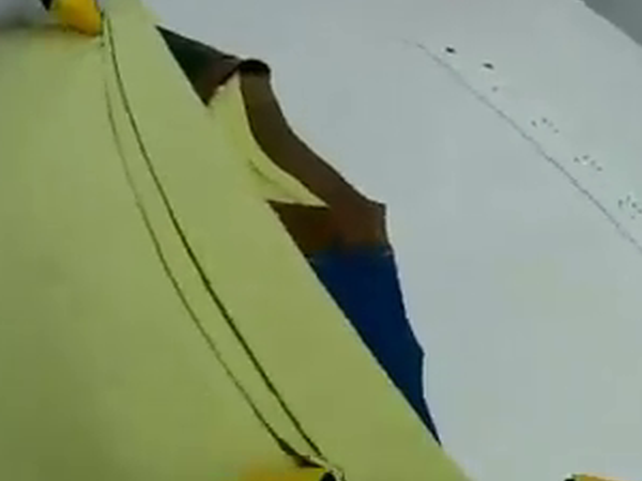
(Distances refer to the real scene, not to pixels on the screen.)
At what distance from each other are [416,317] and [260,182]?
0.08 metres

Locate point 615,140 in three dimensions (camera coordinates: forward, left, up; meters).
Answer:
(0.305, -0.234, 0.088)

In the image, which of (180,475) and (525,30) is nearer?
(180,475)

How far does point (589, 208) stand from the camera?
232 mm

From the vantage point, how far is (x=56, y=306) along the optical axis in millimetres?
135

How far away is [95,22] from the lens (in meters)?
0.24

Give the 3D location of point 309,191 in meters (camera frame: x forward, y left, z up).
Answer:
(0.188, 0.005, 0.020)

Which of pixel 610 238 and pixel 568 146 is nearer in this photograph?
pixel 610 238

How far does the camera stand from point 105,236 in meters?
0.16

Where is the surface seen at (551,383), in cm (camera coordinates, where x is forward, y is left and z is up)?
(15.2, -8.8, -5.6)

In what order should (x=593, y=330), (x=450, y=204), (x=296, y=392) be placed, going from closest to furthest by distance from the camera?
(x=296, y=392)
(x=593, y=330)
(x=450, y=204)

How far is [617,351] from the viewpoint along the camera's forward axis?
0.547 feet

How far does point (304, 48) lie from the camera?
28.0 cm

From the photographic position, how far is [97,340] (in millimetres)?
131

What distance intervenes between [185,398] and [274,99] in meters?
0.15

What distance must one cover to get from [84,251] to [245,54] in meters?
0.17

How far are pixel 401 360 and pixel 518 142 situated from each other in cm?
18.1

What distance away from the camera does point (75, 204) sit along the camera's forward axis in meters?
0.16

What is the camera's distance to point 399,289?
16.5 cm

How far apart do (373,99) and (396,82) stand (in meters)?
0.03

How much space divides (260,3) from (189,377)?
0.29m

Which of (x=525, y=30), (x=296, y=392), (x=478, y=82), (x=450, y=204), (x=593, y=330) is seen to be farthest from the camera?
(x=525, y=30)

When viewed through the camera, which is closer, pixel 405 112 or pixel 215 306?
pixel 215 306
